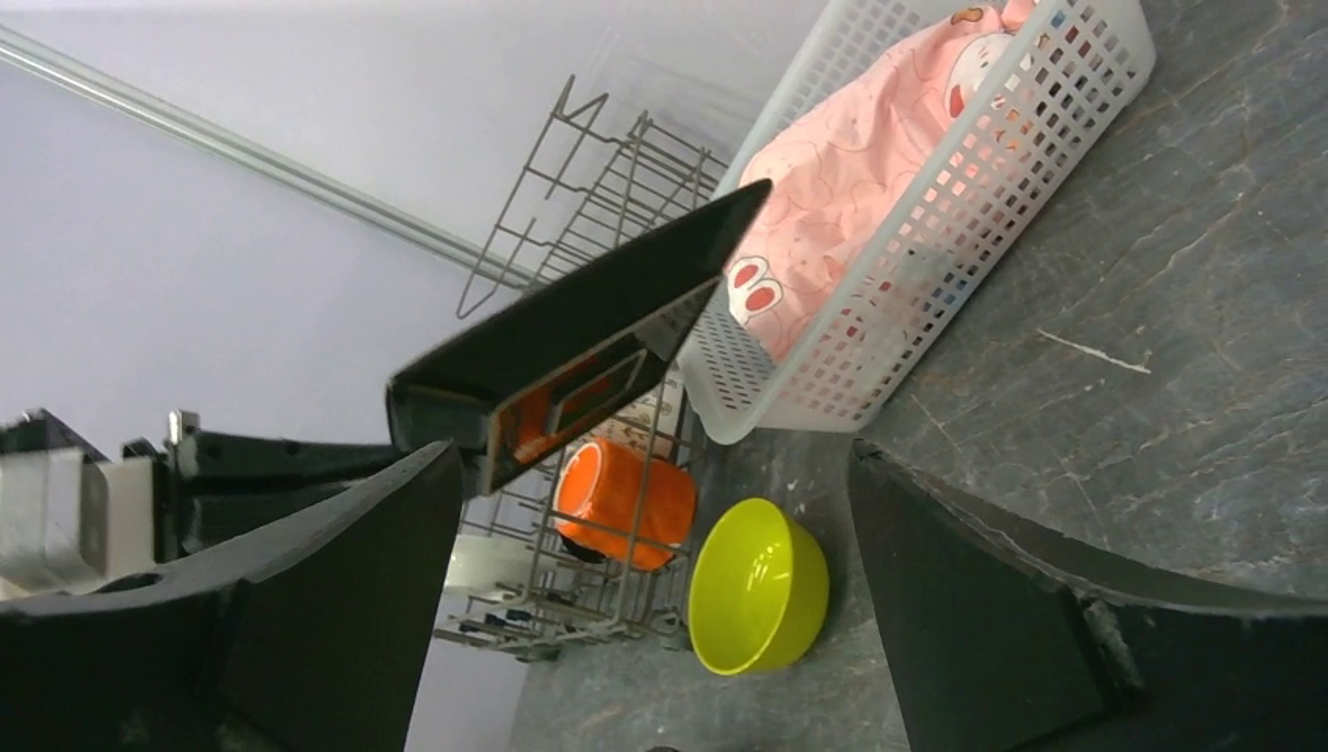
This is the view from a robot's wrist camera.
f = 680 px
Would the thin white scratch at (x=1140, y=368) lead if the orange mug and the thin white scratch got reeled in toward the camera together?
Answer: Yes.
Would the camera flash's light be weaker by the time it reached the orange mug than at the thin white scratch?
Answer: Yes.
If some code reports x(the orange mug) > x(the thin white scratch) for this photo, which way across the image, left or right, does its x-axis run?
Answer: Left.
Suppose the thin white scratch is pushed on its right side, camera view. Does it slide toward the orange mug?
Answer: Yes.
